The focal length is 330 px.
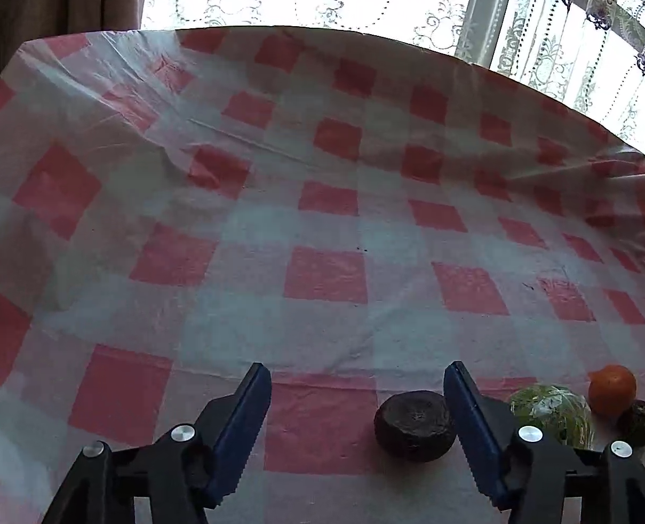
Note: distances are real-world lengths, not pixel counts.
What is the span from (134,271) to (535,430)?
0.798 feet

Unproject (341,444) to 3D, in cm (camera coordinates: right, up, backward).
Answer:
(0.7, -8.7, -14.0)

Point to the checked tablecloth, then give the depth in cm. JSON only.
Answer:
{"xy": [335, 231], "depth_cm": 27.6}

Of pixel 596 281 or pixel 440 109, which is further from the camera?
pixel 440 109

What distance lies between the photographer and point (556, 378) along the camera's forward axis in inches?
6.93

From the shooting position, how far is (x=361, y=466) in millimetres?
132

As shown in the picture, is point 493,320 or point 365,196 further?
point 365,196

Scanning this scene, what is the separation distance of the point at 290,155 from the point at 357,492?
322mm

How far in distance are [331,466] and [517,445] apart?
9.7 centimetres

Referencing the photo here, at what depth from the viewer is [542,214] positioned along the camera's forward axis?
0.390m

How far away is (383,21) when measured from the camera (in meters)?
0.430

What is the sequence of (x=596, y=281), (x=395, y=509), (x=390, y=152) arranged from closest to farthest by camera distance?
(x=395, y=509), (x=596, y=281), (x=390, y=152)

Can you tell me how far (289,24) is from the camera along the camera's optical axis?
436mm

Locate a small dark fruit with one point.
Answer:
[637, 422]

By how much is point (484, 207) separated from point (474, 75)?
0.766 ft

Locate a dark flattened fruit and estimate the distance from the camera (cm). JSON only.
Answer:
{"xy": [413, 426], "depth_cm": 12.6}

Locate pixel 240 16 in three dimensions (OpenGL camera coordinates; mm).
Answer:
(-153, 422, -438)

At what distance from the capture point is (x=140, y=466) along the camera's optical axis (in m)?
0.062

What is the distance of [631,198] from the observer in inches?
14.41

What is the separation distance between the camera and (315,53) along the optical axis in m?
0.391
